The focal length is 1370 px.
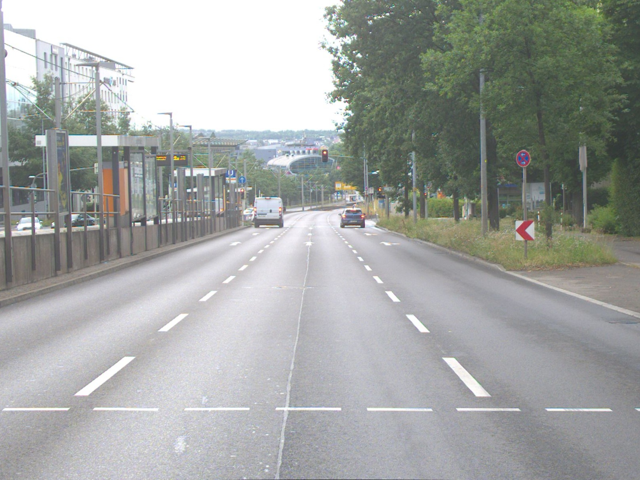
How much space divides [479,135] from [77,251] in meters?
20.7

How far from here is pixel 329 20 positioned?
47.0 meters

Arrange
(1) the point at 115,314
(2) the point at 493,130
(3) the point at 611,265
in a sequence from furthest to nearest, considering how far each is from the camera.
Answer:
1. (2) the point at 493,130
2. (3) the point at 611,265
3. (1) the point at 115,314

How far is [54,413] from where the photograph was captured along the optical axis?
10.5m

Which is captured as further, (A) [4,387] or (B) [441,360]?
(B) [441,360]

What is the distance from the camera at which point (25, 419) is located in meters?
10.2

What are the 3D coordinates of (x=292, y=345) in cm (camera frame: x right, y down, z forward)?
(-32, 121, 1584)

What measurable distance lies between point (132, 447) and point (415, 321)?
10622 millimetres

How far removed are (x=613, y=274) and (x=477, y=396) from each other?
20829 millimetres

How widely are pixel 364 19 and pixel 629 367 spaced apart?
3100 cm

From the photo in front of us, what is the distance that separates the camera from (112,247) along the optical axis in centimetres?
3537

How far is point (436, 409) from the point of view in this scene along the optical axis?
1076cm

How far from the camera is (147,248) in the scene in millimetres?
42086

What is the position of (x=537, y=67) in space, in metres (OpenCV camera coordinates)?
(5.66, -4.47, 35.59)

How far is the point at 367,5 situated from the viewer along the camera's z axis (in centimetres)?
4463

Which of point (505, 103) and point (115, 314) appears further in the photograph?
point (505, 103)

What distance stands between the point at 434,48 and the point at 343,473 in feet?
120

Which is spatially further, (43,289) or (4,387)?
(43,289)

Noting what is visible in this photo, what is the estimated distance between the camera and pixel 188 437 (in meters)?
9.33

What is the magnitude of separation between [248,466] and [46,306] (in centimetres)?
1389

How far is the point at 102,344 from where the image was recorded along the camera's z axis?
15.7 metres

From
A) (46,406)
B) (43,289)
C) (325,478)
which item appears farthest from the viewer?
(43,289)

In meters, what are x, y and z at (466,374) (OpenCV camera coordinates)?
(1.39, 1.27, 13.01)
